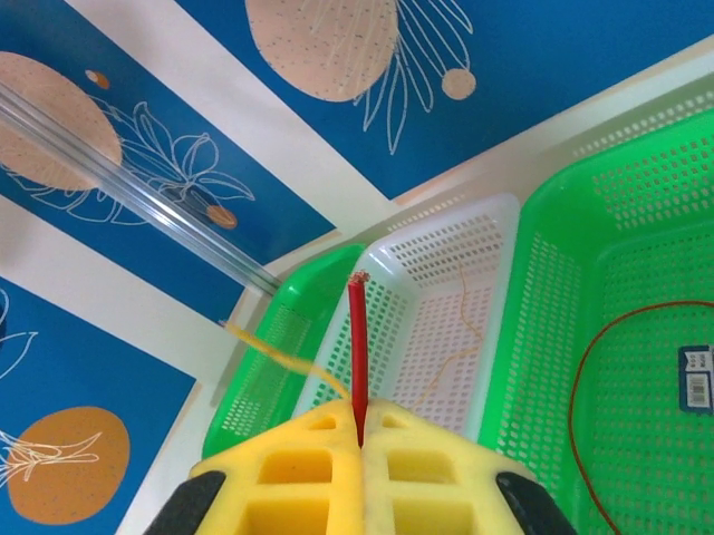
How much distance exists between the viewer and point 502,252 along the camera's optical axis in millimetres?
427

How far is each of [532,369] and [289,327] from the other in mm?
522

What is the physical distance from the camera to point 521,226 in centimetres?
43.4

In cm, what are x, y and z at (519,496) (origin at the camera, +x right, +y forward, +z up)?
(2.2, 5.9, -3.1)

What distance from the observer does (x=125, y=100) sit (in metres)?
0.634

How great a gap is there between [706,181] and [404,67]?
30.0 cm

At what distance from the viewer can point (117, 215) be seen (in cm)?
78.2

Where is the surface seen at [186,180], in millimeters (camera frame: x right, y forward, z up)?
(-287, 747, 150)

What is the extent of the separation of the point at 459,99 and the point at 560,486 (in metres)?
0.383

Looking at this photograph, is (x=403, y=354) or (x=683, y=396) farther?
(x=403, y=354)

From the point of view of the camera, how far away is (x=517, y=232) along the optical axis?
43.0 cm

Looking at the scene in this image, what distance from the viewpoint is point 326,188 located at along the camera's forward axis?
656 mm

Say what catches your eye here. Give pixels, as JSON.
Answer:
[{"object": "red cable", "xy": [357, 347]}]

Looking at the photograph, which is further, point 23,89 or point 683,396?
point 23,89

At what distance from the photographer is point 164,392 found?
0.759m

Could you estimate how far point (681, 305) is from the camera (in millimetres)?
370

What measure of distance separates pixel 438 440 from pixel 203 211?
31.63 inches

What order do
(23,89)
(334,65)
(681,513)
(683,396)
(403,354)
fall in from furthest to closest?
(23,89), (403,354), (334,65), (683,396), (681,513)
